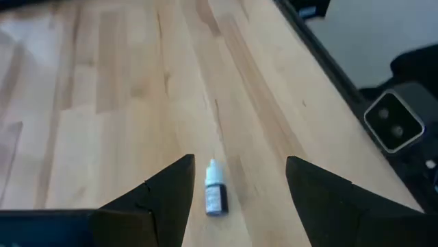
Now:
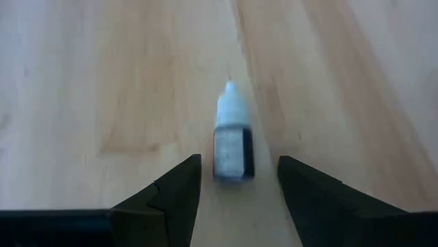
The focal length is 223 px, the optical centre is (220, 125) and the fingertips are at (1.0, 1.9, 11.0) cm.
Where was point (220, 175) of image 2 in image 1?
[208, 212]
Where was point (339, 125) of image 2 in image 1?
[278, 182]
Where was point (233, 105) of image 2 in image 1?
[214, 173]
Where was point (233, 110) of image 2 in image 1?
[214, 175]
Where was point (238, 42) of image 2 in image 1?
[217, 134]
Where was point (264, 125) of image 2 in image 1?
[234, 182]
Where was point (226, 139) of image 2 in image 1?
[211, 192]
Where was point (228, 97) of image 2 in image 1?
[212, 168]
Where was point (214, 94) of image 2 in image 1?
[204, 166]
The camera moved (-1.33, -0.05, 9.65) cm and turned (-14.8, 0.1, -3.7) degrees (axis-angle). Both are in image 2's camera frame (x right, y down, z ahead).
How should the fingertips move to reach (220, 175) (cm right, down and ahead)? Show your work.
Same point in image 1: (208, 212)
Lens distortion: small
Corrected for the turn = (208, 212) rotated by (14.8, -0.1, 3.7) degrees = (205, 150)
Parallax in y = 150 - 175 = -25 px
Pixels from centre = 150 - 125 = 25 px
Depth = (focal length * move down - pixels from centre * move ahead) / parallax = (223 * (-0.05) - 25 * 9.65) / (-25) = (-11.15 - 241.25) / (-25) = -252.4 / (-25) = 10.1 cm
Right of the camera = (x - centre x) * depth / focal length = (220 - 220) * 10.1 / 223 = 0.0 cm
Down from the camera = (y - centre y) * depth / focal length = (175 - 125) * 10.1 / 223 = 2.3 cm
Offset = (right, down, depth) - fingertips = (0.0, 2.3, 10.1) - (1.0, 1.9, 11.0) = (-1.0, 0.4, -0.9) cm
Is that point where the fingertips would close? yes
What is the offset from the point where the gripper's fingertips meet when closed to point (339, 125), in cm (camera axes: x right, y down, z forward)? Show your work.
Same point in image 1: (278, 182)
Lens distortion: small
Corrected for the turn = (278, 182) rotated by (14.8, -0.1, 3.7) degrees = (274, 127)
Parallax in x = 274 - 339 = -65 px
Pixels from centre = 274 - 220 = 54 px
Depth = (focal length * move right - pixels from centre * move ahead) / parallax = (223 * (-1.33) - 54 * 9.65) / (-65) = (-296.59 - 521.1) / (-65) = -817.69 / (-65) = 12.6 cm
Right of the camera = (x - centre x) * depth / focal length = (339 - 220) * 12.6 / 223 = 6.7 cm
Down from the camera = (y - centre y) * depth / focal length = (125 - 125) * 12.6 / 223 = 0.0 cm
Offset = (right, down, depth) - fingertips = (6.7, 0.0, 12.6) - (1.0, 1.9, 11.0) = (5.7, -1.9, 1.6) cm
Is that point where the fingertips would close? no
